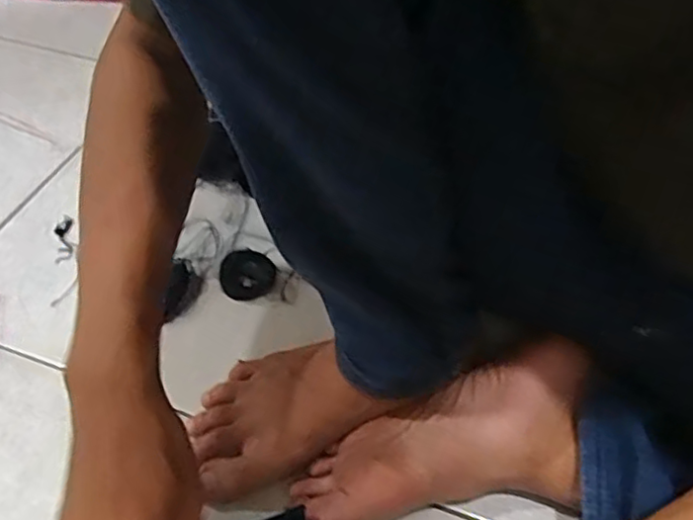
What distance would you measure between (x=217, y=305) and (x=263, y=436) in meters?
0.147

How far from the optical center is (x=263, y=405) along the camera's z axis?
18.06 inches

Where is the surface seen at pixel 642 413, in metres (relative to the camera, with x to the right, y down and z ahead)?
(0.181, 0.094, 0.387)

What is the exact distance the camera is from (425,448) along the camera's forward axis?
41.1 cm

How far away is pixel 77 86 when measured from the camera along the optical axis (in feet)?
2.382

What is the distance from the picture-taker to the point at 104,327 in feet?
1.158

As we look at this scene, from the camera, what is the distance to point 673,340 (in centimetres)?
37.9

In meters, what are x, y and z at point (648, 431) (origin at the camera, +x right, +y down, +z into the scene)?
(0.182, 0.103, 0.382)

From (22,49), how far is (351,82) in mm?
725

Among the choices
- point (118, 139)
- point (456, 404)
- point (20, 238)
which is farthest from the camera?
point (20, 238)

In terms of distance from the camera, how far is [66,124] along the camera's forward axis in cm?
69.4

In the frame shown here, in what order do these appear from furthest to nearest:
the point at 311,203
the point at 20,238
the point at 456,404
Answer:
the point at 20,238
the point at 456,404
the point at 311,203

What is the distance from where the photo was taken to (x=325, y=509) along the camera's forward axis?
39.1 centimetres

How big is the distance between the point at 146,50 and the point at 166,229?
111 mm

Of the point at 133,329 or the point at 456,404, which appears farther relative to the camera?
the point at 456,404

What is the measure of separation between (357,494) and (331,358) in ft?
0.333

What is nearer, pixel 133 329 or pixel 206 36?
pixel 206 36

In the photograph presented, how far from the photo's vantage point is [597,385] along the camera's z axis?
1.330ft

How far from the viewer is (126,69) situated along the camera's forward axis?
388mm

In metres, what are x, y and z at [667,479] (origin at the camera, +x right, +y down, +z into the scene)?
(0.187, 0.128, 0.369)

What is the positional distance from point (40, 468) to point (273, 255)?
0.249m

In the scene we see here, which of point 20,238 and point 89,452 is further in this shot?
point 20,238

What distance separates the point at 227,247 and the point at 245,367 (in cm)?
13.9
